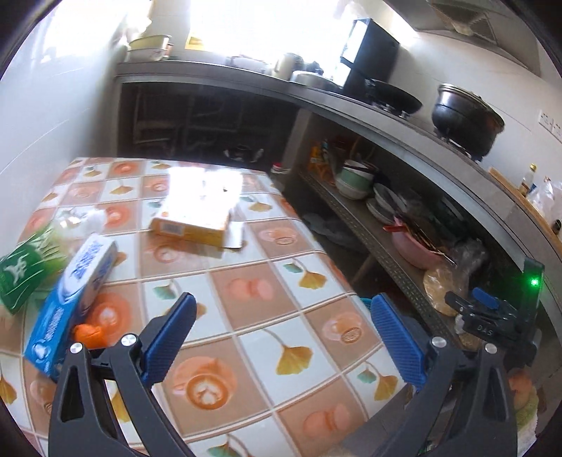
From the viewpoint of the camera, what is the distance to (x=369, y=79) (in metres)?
0.719

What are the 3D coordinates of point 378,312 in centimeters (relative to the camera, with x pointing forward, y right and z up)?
(10.1, 5.1, -4.0)

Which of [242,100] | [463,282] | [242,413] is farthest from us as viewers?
[242,100]

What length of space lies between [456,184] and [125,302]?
714mm

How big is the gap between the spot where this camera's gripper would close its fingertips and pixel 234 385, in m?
0.134

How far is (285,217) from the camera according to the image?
45.0cm

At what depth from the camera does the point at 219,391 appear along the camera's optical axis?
0.554 ft

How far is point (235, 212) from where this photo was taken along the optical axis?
1.341 ft

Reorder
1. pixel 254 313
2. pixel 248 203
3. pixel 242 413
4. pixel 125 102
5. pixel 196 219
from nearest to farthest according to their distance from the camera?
pixel 242 413 < pixel 254 313 < pixel 196 219 < pixel 248 203 < pixel 125 102

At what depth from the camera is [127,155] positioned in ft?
3.541

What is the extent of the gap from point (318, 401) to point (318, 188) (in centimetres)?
91.5

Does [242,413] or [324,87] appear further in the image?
[324,87]

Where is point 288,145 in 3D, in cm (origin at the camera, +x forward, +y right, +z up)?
(112.8, 4.2, 51.2)

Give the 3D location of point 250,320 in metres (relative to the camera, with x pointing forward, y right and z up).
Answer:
(0.247, -0.037, -0.101)

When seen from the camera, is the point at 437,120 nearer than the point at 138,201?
No

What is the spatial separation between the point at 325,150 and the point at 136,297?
1047 millimetres

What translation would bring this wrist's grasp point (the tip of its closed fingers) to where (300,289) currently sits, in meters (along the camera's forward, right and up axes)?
(0.179, 0.028, -0.042)

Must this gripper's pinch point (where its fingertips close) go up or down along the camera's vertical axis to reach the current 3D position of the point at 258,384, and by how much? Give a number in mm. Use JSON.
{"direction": "down", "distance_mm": 118}

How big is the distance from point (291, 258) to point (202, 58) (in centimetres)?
153.4

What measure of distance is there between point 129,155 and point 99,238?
1328mm

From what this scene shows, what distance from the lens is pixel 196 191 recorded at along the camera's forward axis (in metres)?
0.425

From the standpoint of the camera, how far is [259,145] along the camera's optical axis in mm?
1418

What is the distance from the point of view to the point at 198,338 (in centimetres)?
20.8

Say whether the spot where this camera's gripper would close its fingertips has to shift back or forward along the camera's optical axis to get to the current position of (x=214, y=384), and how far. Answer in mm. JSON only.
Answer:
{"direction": "forward", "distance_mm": 42}

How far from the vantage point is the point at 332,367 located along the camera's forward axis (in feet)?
0.733

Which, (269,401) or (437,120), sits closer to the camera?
(269,401)

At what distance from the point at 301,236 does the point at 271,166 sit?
90.2cm
